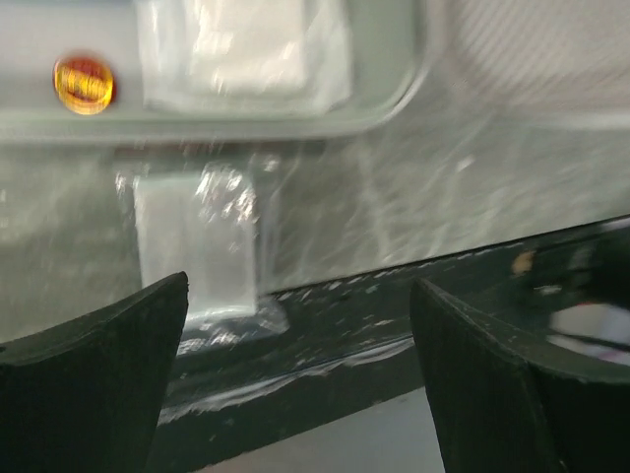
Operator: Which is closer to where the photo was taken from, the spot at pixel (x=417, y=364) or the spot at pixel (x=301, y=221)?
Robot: spot at pixel (x=301, y=221)
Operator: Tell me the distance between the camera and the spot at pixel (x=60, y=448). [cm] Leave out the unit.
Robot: 7.5
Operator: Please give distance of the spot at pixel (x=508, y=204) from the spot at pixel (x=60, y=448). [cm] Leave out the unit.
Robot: 34.6
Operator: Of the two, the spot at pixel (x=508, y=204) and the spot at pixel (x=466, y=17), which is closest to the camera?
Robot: spot at pixel (x=466, y=17)
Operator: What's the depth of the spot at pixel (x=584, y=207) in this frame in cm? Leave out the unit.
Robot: 37.8
